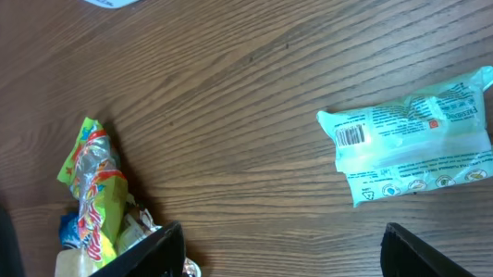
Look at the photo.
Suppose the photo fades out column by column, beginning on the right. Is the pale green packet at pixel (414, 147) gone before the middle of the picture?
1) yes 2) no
1)
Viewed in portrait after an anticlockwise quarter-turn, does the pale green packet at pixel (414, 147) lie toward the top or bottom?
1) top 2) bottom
1)
